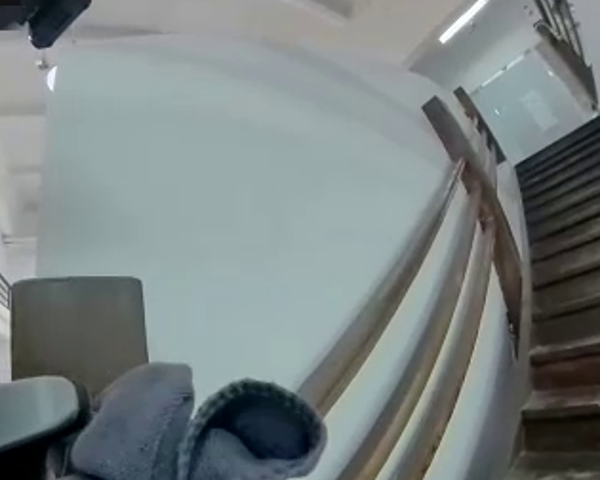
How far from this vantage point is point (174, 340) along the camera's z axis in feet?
1.356

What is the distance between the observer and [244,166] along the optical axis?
71.5 cm

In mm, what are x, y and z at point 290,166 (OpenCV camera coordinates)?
(-20, -195, 820)

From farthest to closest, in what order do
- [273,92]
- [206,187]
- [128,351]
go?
[273,92] → [206,187] → [128,351]

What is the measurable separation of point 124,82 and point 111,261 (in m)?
0.513

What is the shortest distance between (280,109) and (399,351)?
2.552 ft

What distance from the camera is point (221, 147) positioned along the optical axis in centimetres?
70.4

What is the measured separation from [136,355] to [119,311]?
0.179 feet

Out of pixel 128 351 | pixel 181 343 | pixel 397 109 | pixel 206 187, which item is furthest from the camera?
pixel 397 109

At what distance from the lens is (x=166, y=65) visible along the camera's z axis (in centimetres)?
75.7

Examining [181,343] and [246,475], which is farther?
[181,343]

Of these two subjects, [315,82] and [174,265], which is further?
[315,82]

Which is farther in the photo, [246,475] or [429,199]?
[429,199]

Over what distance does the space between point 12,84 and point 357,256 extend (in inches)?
219.12

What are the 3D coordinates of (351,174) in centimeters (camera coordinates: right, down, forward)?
(16.5, -20.7, 99.8)

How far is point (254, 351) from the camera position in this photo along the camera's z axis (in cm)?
49.3

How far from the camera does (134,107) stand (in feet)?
2.017

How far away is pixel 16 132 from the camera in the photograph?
140.50 inches

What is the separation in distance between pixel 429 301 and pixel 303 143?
0.625 metres

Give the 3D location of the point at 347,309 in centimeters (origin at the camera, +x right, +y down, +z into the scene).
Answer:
(11.6, 15.7, 69.9)

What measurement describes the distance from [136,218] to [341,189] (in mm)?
609

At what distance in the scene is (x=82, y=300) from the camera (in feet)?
0.802

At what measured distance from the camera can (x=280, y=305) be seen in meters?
0.580
